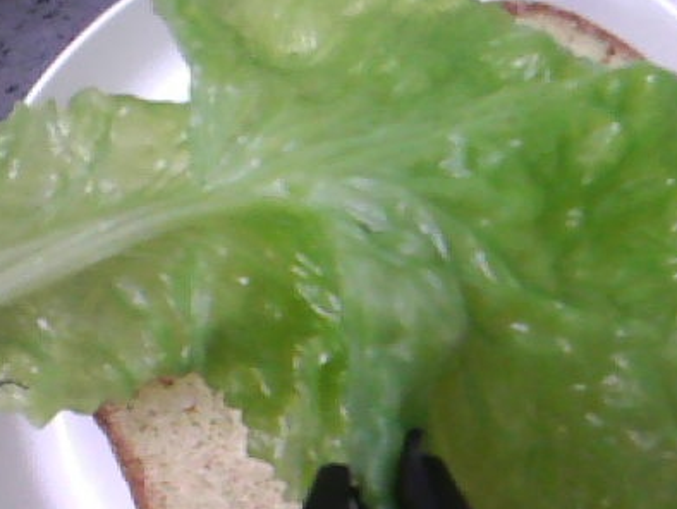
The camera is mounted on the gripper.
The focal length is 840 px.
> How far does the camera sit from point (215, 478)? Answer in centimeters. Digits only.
17.2
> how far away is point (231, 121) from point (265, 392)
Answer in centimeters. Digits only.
4.3
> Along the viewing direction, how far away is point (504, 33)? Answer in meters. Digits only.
0.138
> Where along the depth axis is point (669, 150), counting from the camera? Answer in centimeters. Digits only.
13.4
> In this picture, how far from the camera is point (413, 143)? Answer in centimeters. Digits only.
12.9
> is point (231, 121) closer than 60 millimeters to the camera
nope
